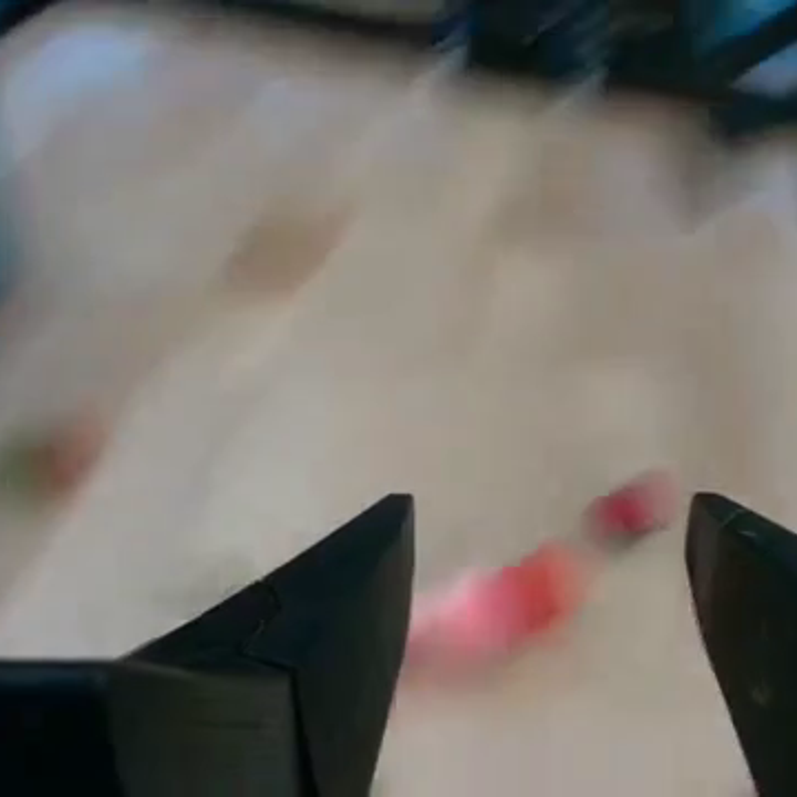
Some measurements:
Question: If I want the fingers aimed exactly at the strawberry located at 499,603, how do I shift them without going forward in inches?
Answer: 0.1 to the left, 3.4 down

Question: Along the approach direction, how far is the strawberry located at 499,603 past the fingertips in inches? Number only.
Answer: 4.0

